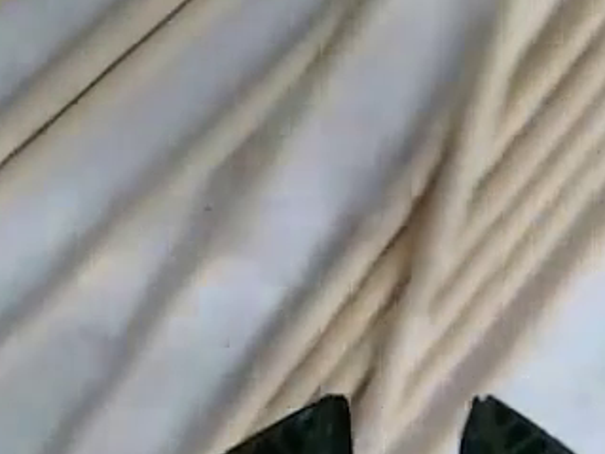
distance from camera to pixel (372, 71) - 0.156 meters
pixel (10, 75) z distance from camera - 0.152 meters
pixel (592, 42) distance from viewpoint - 0.157 meters
distance from camera to pixel (514, 369) - 0.172 meters
measured depth of pixel (274, 367) - 0.168 meters
